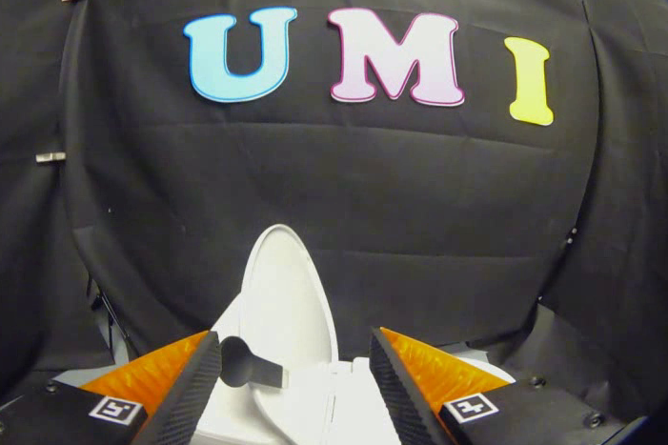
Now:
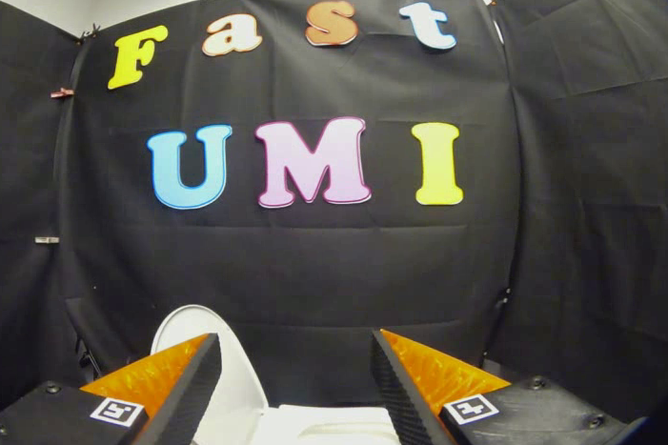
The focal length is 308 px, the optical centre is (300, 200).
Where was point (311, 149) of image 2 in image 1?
[397, 40]
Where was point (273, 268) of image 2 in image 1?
[342, 178]
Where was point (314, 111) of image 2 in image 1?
[399, 4]
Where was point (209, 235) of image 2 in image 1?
[262, 134]
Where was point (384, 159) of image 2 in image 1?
[478, 64]
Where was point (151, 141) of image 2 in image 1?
[188, 27]
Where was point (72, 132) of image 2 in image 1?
[86, 33]
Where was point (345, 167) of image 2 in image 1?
[436, 65]
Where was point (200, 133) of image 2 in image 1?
[255, 16]
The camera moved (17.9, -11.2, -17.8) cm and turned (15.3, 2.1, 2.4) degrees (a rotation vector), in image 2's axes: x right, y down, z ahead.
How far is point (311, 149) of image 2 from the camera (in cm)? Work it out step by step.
Same point in image 1: (397, 40)
Lens distortion: too large to triangulate
Depth ~ 97.0 cm
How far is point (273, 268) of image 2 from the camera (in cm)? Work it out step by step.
Same point in image 1: (342, 178)
Lens distortion: too large to triangulate
Depth ~ 100.4 cm
